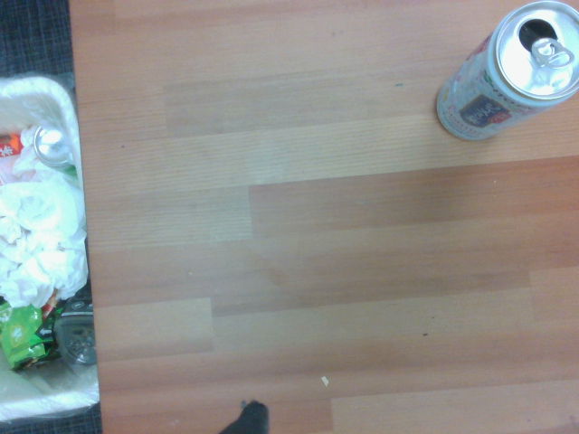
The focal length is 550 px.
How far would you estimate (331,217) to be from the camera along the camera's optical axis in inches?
17.00

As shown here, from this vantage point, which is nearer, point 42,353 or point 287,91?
point 287,91

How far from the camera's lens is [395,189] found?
0.432 meters

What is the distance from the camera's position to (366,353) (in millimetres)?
427

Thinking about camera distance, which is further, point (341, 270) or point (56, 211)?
point (56, 211)

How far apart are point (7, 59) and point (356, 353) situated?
915 mm

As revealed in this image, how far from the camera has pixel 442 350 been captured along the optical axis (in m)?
0.425

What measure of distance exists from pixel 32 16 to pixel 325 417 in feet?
3.107

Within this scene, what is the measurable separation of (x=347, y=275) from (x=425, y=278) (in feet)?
0.198

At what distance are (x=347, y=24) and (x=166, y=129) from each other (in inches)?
6.52

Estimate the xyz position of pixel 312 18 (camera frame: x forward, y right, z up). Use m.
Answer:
(0.437, 0.017, 0.153)

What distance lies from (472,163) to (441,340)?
0.140 metres

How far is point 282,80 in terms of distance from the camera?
43.6 cm

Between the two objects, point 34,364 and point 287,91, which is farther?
point 34,364

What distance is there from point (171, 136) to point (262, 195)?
0.285 ft

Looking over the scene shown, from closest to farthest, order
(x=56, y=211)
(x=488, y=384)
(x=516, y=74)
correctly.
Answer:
(x=516, y=74)
(x=488, y=384)
(x=56, y=211)

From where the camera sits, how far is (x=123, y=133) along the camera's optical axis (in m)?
0.438

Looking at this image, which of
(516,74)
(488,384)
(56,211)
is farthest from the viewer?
(56,211)

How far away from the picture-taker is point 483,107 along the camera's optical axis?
1.130ft

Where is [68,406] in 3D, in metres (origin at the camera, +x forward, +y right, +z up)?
(0.691, -0.277, -0.243)

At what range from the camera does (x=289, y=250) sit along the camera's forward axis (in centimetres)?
43.1

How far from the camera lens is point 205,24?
0.439m

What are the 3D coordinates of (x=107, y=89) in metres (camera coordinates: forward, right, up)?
(0.439, -0.146, 0.097)
